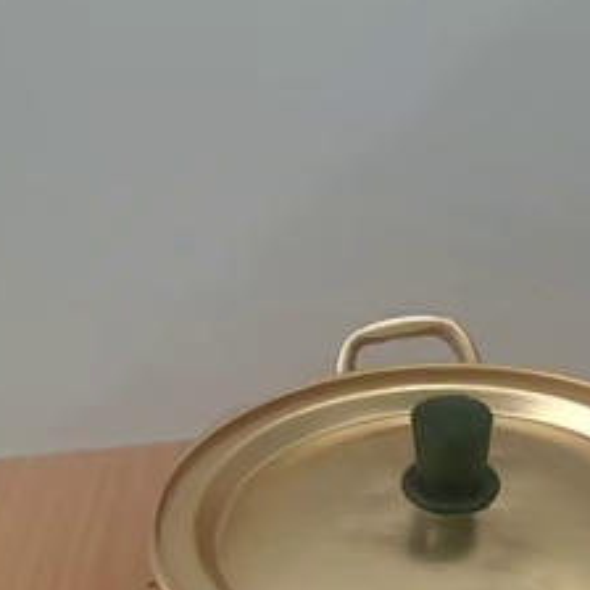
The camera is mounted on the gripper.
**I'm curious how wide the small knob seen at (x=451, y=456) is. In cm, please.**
2.0 centimetres

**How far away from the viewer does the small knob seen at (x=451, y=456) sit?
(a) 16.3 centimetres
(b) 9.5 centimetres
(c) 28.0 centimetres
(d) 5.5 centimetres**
(c)

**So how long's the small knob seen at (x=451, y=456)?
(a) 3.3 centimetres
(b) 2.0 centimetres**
(a)

